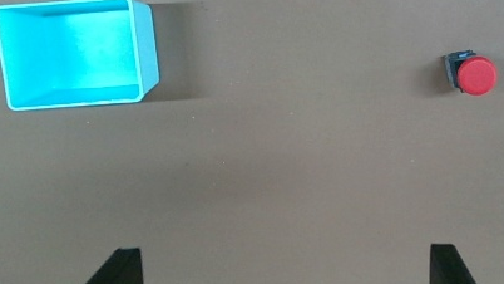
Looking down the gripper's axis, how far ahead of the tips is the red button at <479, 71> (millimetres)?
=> 317 millimetres ahead.
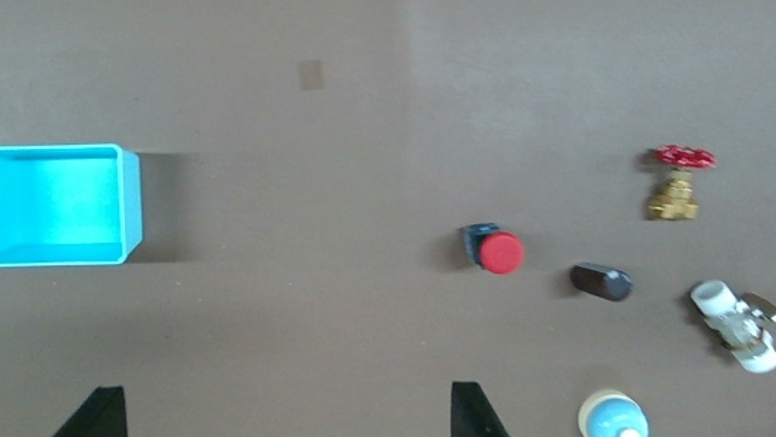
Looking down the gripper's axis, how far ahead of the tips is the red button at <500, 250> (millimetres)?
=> 326 millimetres ahead.
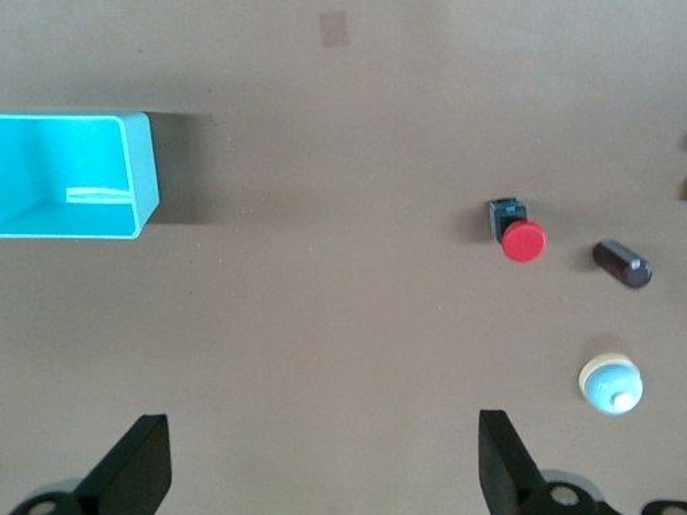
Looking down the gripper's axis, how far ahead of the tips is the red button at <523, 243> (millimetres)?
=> 294 millimetres ahead.
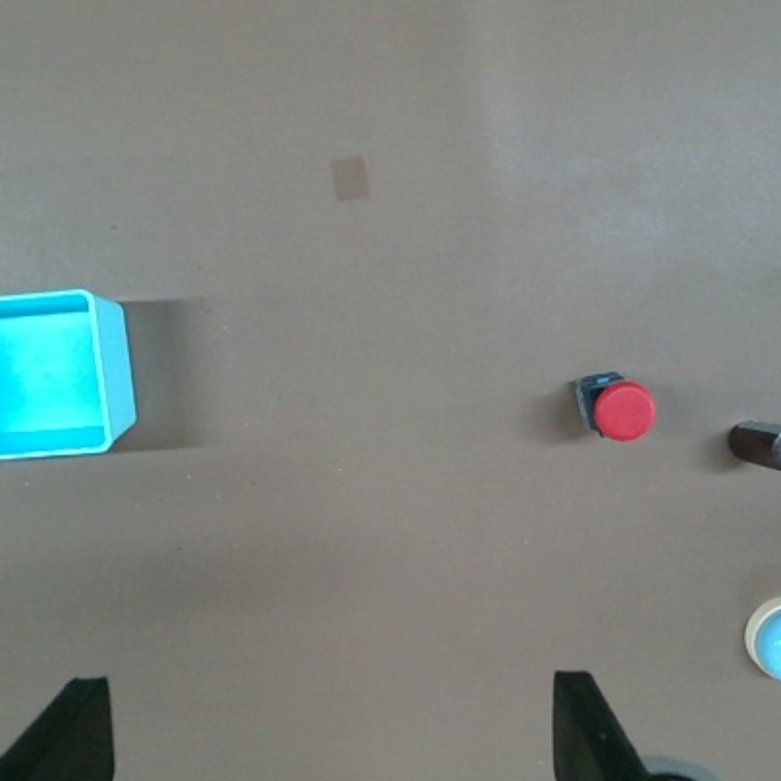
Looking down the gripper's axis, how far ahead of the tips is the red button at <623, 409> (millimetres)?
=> 317 millimetres ahead.
